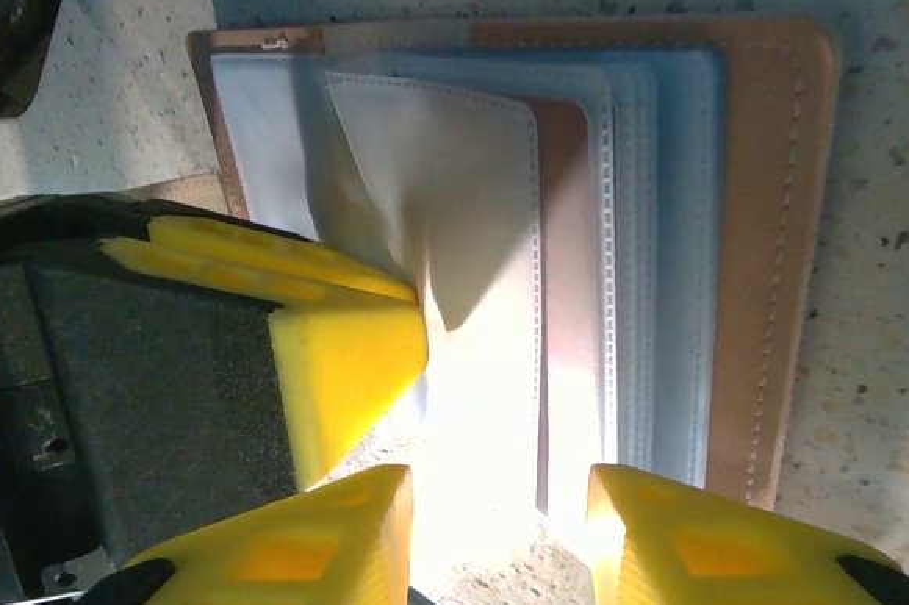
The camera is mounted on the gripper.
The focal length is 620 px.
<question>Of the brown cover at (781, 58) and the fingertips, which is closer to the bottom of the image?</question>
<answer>The fingertips</answer>
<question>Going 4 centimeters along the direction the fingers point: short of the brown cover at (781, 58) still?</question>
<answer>No</answer>
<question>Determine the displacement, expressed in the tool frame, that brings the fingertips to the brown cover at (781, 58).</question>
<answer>3.7 centimeters to the right / 6.1 centimeters up / 1.7 centimeters forward</answer>
